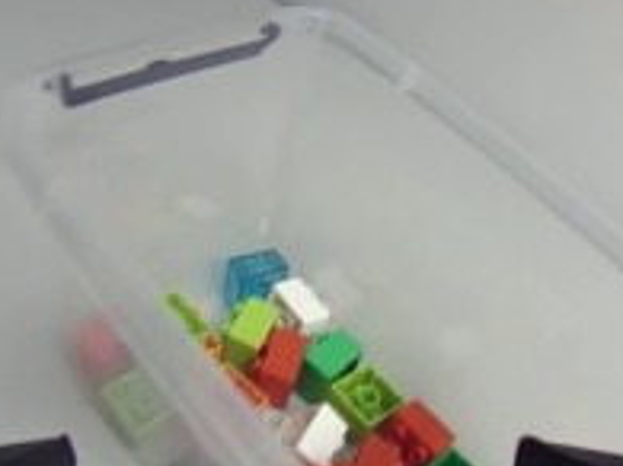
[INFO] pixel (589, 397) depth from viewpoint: 304 millimeters
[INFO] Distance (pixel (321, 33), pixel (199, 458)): 215 millimeters
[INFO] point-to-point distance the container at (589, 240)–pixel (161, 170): 202 millimeters
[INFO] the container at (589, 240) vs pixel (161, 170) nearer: the container at (589, 240)
